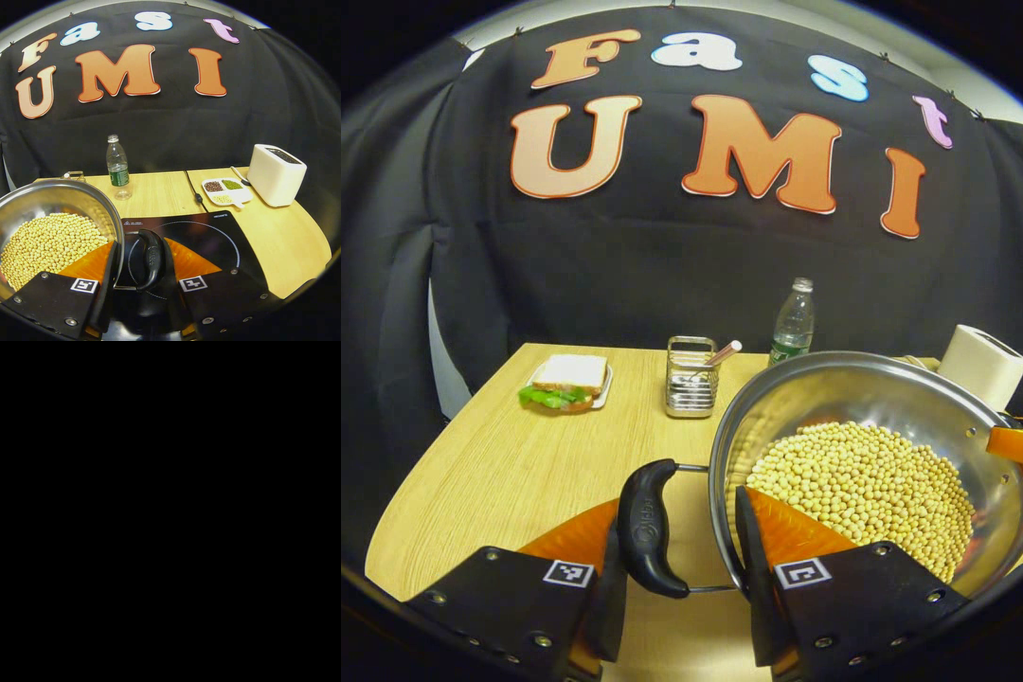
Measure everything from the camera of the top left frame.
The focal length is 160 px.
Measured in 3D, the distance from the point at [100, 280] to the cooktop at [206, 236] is 0.250 m.
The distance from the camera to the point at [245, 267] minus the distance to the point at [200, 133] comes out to -0.497 m.
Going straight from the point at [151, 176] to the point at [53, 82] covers 0.727 m.
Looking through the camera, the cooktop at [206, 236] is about 0.271 m away.
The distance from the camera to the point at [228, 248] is 0.236 m.
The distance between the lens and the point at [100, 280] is 0.060 m.
